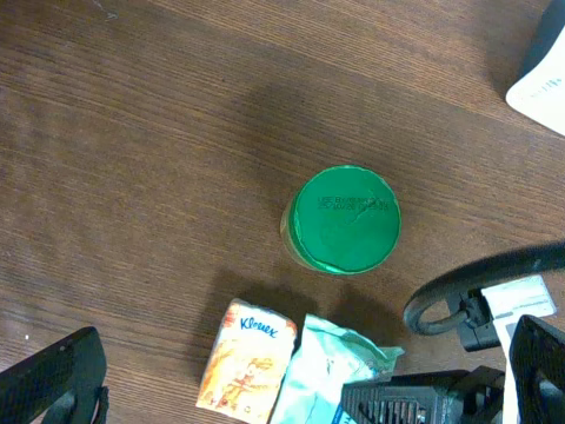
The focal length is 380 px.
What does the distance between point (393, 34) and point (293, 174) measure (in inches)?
6.32

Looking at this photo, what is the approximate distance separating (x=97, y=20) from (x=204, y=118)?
0.391 ft

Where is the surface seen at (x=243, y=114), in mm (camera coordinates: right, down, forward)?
(-32, -80, 318)

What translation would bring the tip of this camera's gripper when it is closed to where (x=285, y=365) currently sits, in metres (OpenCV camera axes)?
(-0.001, 0.076, 0.177)

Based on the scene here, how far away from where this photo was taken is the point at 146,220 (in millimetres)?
300

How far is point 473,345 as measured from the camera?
0.665 ft

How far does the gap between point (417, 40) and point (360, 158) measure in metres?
0.125

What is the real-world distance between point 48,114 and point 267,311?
0.228m

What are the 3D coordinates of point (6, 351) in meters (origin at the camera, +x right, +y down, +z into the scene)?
(-0.198, 0.100, 0.280)

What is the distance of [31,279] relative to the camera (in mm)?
288

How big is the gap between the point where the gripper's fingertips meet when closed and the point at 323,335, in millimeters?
186

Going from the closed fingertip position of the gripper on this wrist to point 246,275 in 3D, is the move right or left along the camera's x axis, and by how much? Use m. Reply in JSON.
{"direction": "left", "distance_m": 0.031}

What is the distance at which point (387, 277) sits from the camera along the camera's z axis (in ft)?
1.025

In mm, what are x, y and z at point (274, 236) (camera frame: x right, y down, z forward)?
(-6, 19, 309)

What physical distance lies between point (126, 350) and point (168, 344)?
3.1cm

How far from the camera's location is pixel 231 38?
0.326 metres

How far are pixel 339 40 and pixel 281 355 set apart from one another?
0.266 meters

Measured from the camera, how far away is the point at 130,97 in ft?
1.022

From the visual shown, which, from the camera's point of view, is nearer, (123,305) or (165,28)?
(123,305)

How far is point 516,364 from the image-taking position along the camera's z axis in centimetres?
8.2

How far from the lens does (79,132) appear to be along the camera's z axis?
304 millimetres

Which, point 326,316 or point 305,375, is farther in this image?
point 326,316

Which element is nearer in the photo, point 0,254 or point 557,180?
point 0,254

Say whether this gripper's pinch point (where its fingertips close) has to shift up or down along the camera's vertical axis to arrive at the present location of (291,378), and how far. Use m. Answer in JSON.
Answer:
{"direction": "down", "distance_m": 0.086}

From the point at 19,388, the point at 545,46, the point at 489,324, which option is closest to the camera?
the point at 19,388

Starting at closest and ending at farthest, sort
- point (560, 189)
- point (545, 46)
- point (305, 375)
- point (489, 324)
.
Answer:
point (489, 324) < point (305, 375) < point (545, 46) < point (560, 189)

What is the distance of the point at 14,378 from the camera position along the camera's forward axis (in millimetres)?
70
